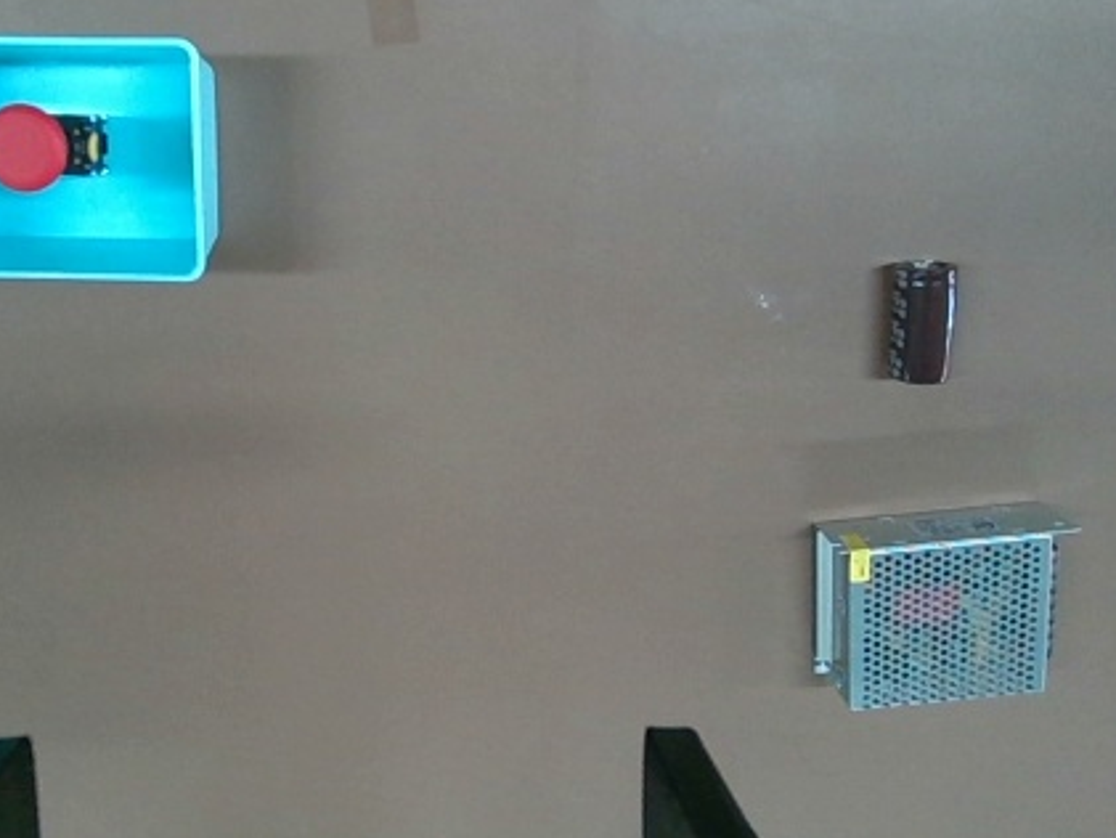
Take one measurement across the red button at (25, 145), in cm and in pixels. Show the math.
True size ≈ 3.7 cm
Opposite edges: (25, 104), (25, 189)
Size in the image = 189 - 104 = 85 px
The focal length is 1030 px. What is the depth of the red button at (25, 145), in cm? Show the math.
Depth = focal length × true size / size in the image = 1030 × 3.7 / 85 = 44.8 cm
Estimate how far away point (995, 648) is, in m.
0.56
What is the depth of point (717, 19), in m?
0.51
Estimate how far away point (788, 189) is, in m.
0.53
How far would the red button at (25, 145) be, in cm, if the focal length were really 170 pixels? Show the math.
Depth = focal length × true size / size in the image = 170 × 3.7 / 85 = 7.4 cm
